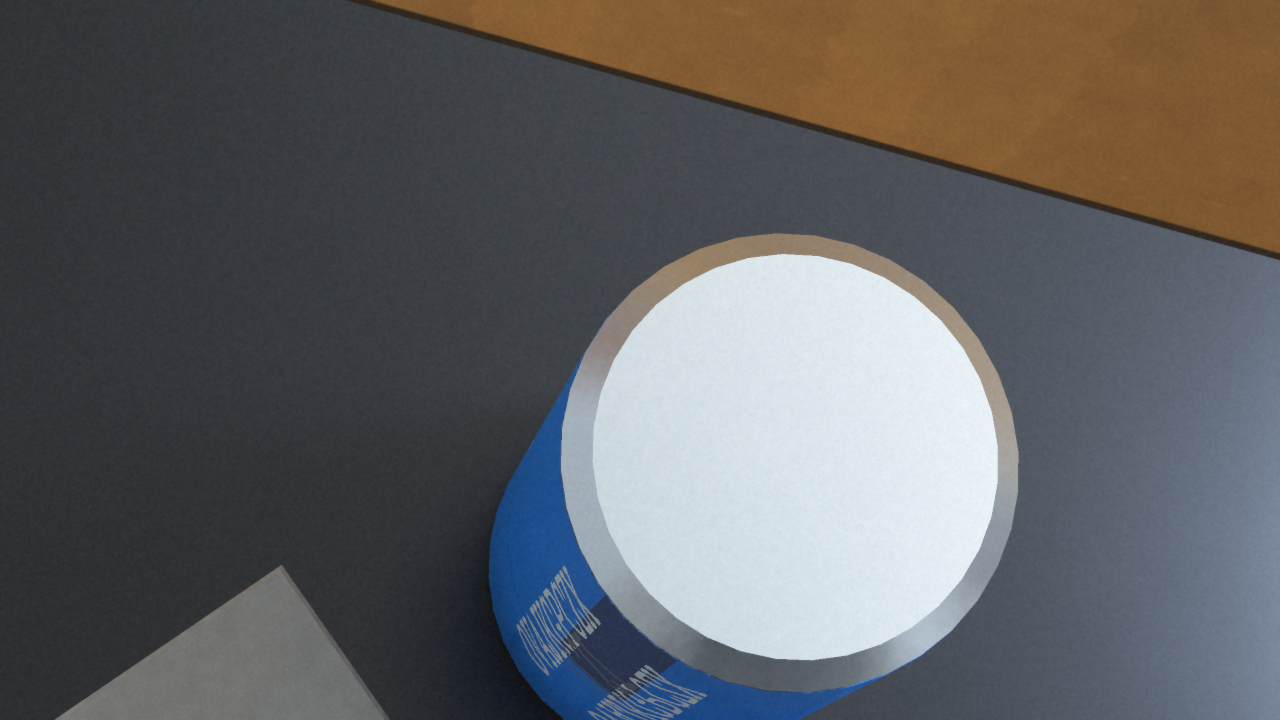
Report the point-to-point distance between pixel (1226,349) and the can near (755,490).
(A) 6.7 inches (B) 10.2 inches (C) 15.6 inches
(A) 6.7 inches
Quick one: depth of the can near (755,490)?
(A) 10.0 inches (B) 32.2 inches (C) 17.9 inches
(C) 17.9 inches
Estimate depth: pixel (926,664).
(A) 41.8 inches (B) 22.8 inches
(B) 22.8 inches
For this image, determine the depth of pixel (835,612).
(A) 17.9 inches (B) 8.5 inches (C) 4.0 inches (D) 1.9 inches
(A) 17.9 inches
